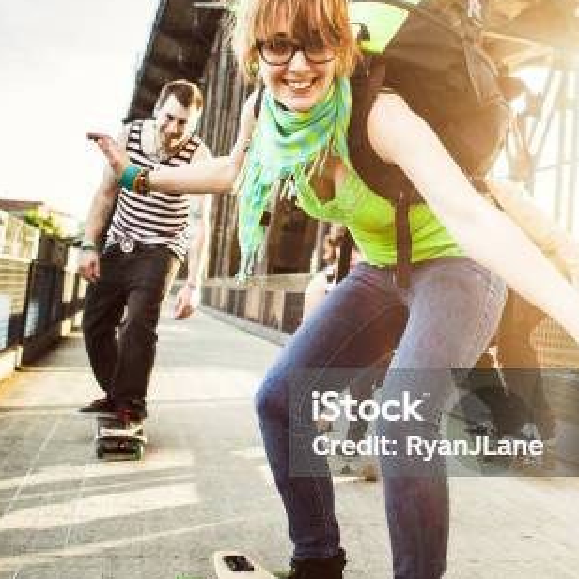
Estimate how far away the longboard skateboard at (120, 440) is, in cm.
441.4
